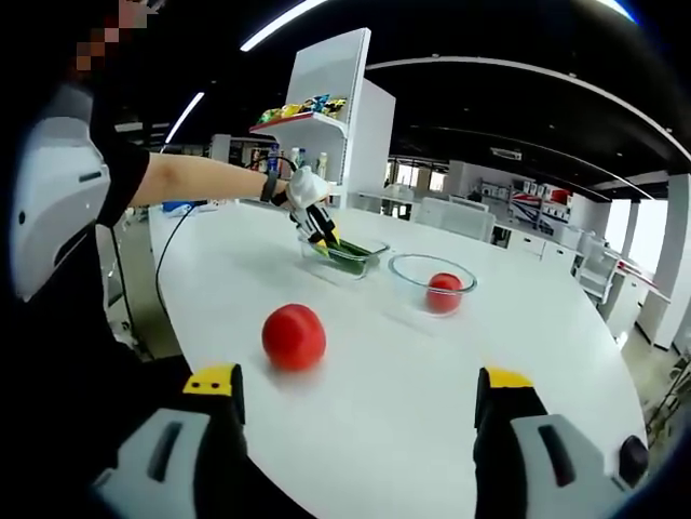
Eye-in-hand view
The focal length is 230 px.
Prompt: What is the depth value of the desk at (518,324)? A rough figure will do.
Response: The range from the camera to the desk at (518,324) is 36 cm.

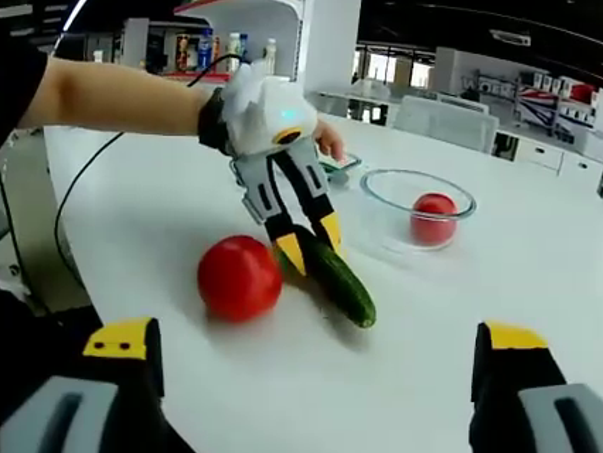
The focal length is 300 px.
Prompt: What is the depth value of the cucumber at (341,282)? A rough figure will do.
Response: The range from the camera to the cucumber at (341,282) is 28 cm.

